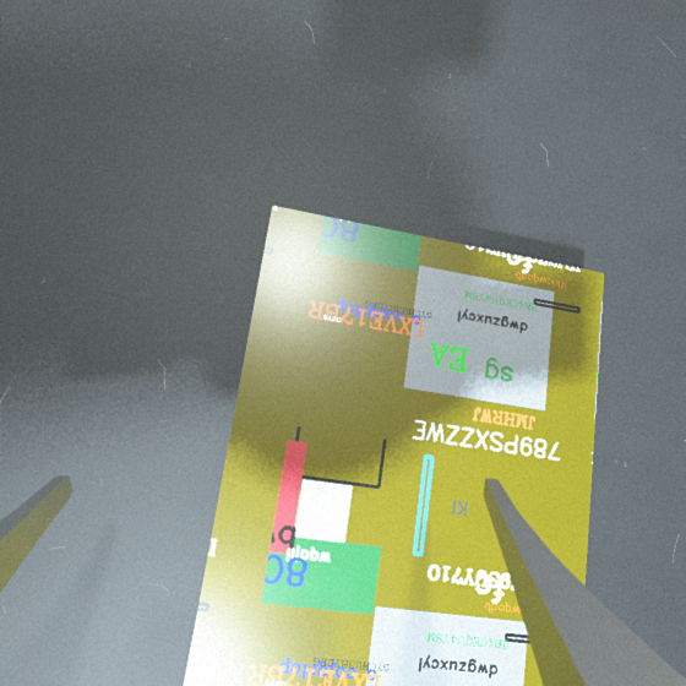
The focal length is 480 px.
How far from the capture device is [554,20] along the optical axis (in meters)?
0.23

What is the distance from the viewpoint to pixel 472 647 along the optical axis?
160 mm

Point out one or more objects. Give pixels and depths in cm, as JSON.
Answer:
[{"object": "book", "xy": [395, 459], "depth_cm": 16.5}]

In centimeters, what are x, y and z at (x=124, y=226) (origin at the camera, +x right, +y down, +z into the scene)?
(-8.5, -4.5, 18.8)

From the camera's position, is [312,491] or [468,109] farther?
[468,109]

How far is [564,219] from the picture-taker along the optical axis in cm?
21.7

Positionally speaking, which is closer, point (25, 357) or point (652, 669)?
point (652, 669)

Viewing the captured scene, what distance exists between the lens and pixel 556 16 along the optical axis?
0.23 metres

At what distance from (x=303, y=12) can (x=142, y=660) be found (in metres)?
0.26

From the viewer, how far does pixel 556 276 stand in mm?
184

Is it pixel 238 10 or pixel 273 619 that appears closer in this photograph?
pixel 273 619

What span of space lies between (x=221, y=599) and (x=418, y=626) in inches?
2.54

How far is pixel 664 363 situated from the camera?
0.21 metres

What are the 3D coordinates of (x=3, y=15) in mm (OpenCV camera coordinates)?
(-135, -131, 192)

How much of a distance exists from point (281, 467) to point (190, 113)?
14.7 cm

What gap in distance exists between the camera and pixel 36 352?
176mm

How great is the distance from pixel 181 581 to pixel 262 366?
0.08 meters

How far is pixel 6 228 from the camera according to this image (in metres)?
0.18
